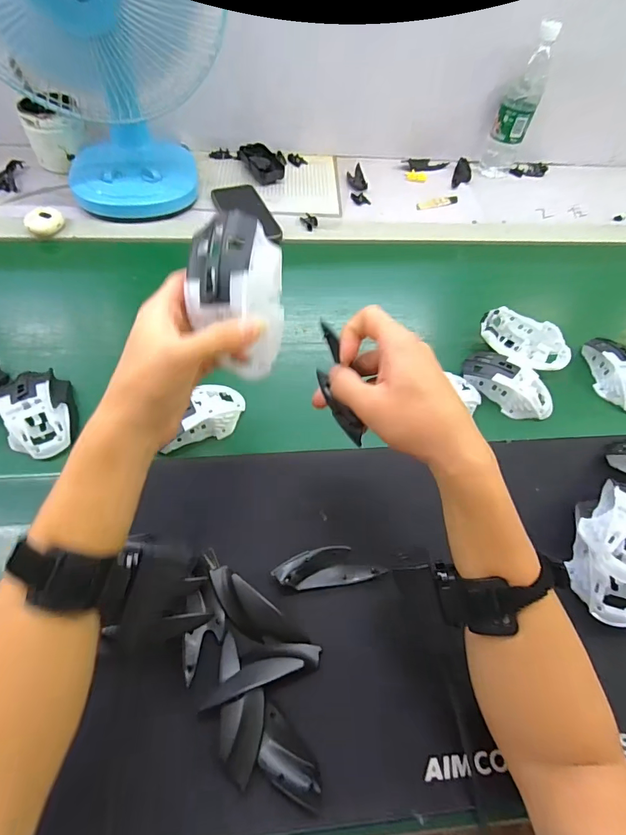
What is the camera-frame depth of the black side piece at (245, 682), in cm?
33.3
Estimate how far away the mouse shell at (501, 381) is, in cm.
50.9
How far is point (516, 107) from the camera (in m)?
0.726
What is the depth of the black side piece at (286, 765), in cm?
31.1
